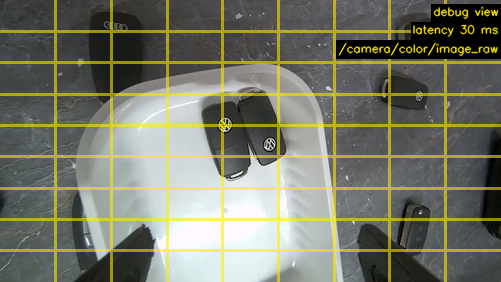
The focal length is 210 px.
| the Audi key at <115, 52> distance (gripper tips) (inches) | 6.2 |
